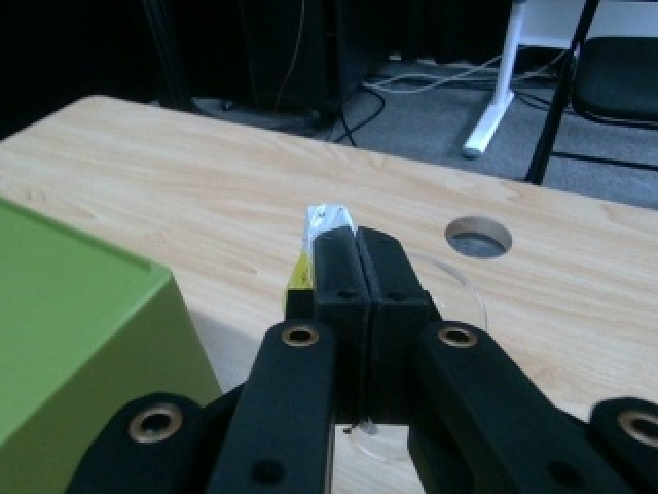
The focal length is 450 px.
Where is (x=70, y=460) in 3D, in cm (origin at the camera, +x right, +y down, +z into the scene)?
(-8.3, 6.8, 13.8)

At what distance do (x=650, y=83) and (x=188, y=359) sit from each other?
41.48 inches

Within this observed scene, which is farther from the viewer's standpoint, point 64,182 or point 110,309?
point 64,182

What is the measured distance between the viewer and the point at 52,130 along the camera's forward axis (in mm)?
536

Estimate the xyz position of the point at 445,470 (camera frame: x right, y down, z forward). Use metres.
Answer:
(0.018, 0.034, 0.069)

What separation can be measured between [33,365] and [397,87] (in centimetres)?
201.9

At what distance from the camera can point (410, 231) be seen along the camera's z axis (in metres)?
0.364

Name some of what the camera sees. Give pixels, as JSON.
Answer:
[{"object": "clear round disc", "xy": [467, 295]}]

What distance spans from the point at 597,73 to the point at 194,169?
889 millimetres

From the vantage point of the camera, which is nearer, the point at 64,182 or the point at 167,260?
the point at 167,260

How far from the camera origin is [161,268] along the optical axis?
162 millimetres

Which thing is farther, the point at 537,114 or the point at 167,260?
the point at 537,114

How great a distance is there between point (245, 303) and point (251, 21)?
4.199 feet

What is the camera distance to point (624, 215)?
36.5 cm

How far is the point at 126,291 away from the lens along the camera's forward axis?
160 millimetres

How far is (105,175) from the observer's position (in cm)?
45.2

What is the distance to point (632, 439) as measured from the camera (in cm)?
5.4

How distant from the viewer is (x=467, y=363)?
0.067m
